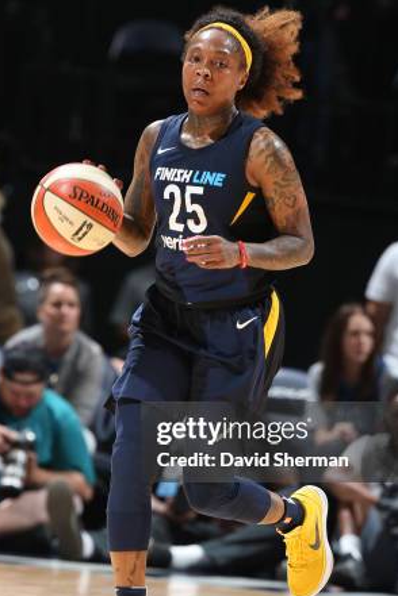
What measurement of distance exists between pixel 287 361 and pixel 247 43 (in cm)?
1346

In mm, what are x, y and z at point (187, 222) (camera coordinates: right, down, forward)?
(-35, -229, 9860)

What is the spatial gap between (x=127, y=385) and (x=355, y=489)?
6764 mm

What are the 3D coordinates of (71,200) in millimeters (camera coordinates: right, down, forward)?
(-392, -299, 10017)

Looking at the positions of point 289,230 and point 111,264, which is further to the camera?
point 111,264

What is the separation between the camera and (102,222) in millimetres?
9946

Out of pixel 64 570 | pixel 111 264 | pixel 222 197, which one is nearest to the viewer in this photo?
pixel 222 197

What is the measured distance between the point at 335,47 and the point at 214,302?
1455cm

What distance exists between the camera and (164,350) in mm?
9851

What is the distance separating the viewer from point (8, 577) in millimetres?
14319

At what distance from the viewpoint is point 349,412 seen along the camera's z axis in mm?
16045

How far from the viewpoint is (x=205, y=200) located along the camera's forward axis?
32.2 ft

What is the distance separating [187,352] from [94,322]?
44.3ft

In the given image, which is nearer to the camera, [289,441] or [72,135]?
[289,441]

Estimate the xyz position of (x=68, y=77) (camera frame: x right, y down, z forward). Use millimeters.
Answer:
(-958, -1618, 23973)

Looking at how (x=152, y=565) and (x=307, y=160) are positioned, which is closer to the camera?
(x=152, y=565)

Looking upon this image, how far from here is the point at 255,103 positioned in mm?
10712

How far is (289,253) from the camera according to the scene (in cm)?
972

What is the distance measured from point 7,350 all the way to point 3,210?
6.59m

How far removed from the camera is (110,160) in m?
23.7

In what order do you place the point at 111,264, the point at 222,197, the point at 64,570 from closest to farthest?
the point at 222,197 → the point at 64,570 → the point at 111,264

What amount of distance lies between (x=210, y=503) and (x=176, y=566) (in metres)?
6.52

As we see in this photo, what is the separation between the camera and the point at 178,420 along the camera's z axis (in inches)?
385
